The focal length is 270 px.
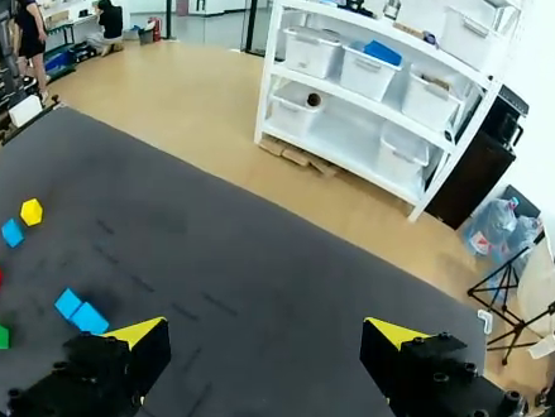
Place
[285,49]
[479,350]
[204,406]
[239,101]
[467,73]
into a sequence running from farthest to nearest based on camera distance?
[239,101]
[285,49]
[467,73]
[479,350]
[204,406]

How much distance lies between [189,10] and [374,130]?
10.504 feet

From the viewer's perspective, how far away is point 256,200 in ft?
1.39

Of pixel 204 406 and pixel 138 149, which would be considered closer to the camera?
pixel 204 406

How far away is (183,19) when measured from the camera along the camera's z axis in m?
3.00

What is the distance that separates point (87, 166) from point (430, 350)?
564 mm

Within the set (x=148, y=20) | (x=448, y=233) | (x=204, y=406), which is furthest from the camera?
(x=148, y=20)

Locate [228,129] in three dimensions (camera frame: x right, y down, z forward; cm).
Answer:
(-34.4, -56.1, 180.9)

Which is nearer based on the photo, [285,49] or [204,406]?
[204,406]

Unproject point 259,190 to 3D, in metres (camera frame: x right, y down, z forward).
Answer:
(-0.097, -0.101, 1.465)

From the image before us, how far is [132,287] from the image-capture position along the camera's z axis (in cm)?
29.5

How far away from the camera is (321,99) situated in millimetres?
1385

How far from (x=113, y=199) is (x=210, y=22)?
12.015 ft

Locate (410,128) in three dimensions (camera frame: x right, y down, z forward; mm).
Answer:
(653, -408, 1168)

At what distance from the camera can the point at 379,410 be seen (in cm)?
23.5

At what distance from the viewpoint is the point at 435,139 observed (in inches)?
44.80

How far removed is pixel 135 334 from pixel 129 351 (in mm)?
13

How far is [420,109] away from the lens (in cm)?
111.2

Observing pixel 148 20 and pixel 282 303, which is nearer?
pixel 282 303

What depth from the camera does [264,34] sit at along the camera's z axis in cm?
282.5

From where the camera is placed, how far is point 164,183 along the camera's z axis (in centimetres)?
41.9

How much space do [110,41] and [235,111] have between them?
2.56 m

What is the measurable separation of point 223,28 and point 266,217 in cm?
360.2
